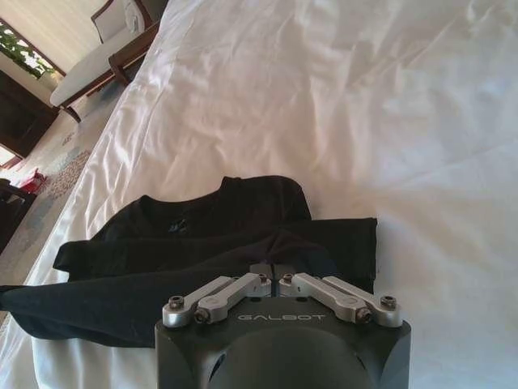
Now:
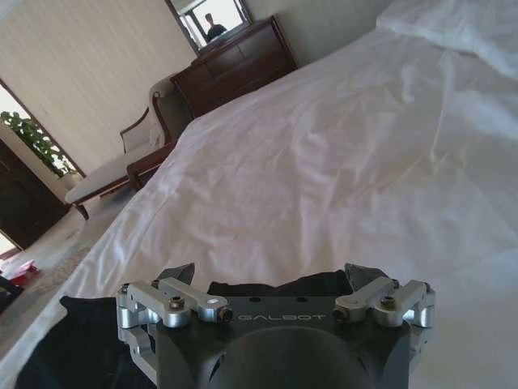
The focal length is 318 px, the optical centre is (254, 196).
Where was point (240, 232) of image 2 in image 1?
[247, 123]
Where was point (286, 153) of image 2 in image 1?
[289, 26]
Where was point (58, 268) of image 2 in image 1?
[64, 173]
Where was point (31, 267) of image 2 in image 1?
[37, 174]
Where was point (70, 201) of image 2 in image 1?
[57, 104]
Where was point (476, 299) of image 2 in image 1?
[510, 177]
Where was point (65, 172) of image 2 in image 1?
[42, 71]
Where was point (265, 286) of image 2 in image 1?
[281, 177]
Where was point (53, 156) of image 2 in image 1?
[22, 53]
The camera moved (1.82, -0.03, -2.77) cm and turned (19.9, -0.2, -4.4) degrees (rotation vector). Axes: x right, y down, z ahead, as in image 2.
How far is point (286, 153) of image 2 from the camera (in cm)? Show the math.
Match in image 1: (289, 26)
Lens distortion: small
With the camera's turn undone = (289, 26) rotated by (-19.9, 0.2, 4.4) degrees = (294, 153)
Shift in x = 294 − 286 = 8 px, too small to triangulate
Depth ≈ 76.3 cm
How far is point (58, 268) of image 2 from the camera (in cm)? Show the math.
Match in image 1: (64, 173)
Lens distortion: small
With the camera's turn undone = (64, 173) rotated by (-19.9, 0.2, 4.4) degrees = (58, 270)
Shift in y = 270 − 268 = 2 px, too small to triangulate
Depth ≈ 295.3 cm
